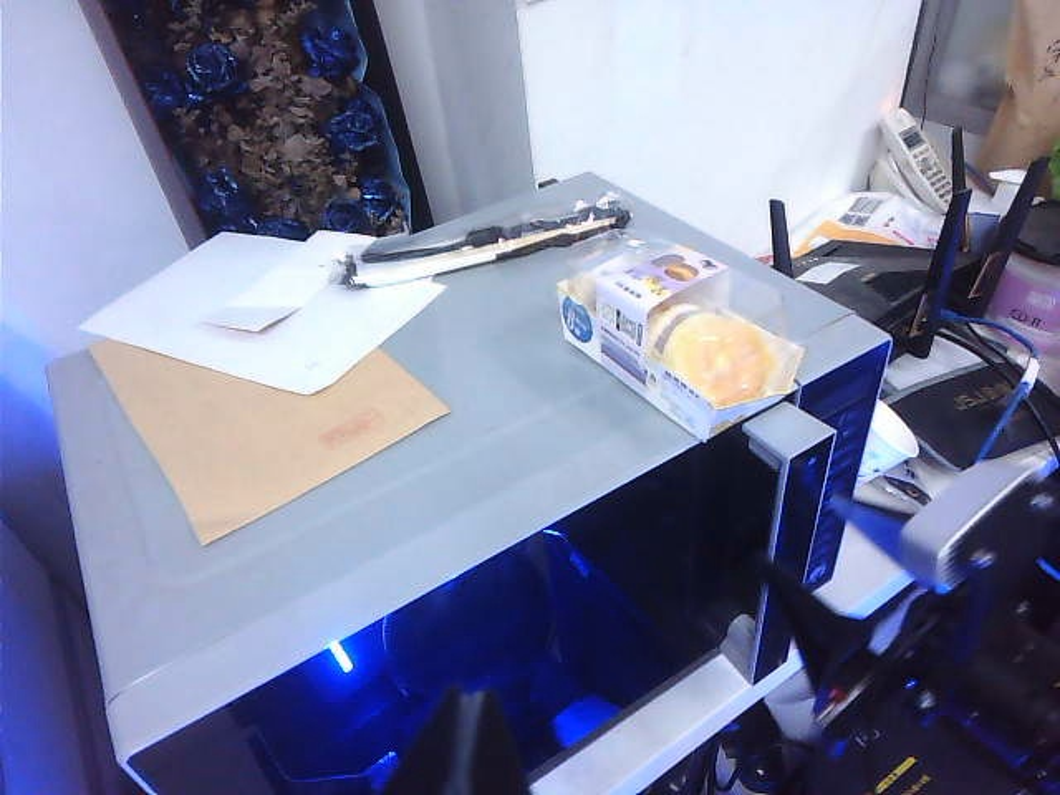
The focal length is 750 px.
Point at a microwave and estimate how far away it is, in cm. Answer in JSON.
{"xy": [550, 550], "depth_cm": 38.0}
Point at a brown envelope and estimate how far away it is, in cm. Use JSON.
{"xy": [240, 446], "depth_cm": 42.1}
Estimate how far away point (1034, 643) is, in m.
0.336
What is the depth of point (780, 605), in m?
0.408
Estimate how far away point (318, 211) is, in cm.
69.9
